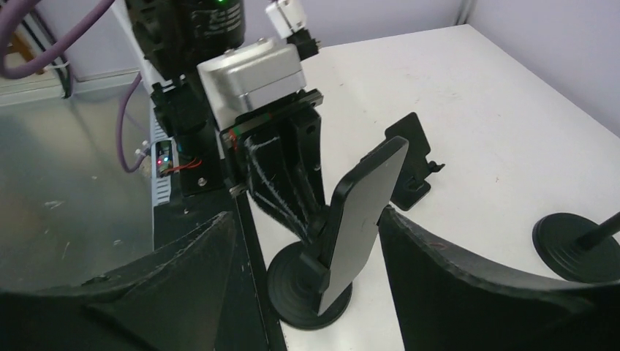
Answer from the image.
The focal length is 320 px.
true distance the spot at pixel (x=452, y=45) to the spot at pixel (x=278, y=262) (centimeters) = 71.8
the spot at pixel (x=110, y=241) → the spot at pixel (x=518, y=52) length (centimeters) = 96.3
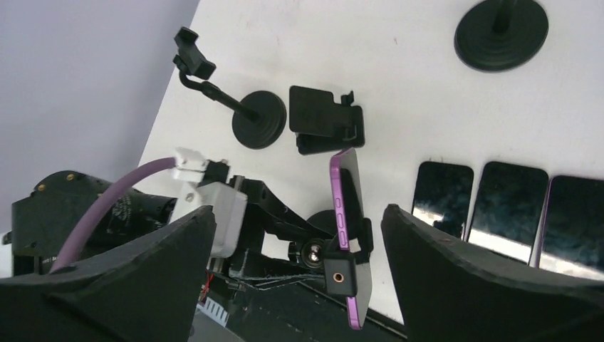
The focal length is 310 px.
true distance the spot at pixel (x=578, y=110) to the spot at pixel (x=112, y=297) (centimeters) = 51.6
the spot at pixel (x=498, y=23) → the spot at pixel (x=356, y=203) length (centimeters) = 35.6
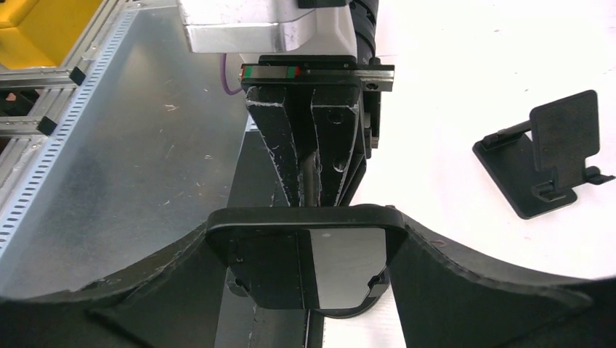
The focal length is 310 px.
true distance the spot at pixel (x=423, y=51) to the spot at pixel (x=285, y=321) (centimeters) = 46.2
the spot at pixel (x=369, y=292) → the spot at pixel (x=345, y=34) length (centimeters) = 11.9
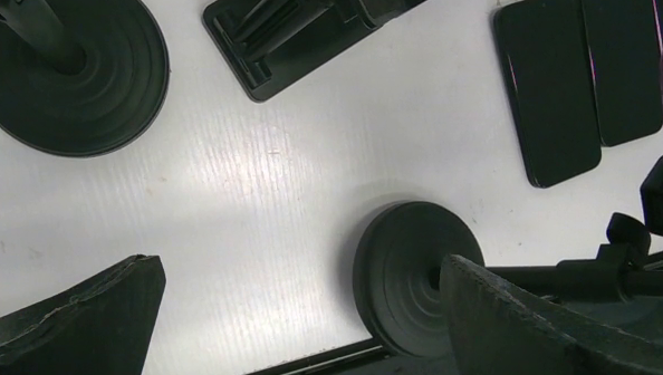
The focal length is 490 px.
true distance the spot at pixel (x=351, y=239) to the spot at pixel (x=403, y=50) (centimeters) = 14.4
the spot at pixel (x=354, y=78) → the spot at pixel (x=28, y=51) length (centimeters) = 20.8
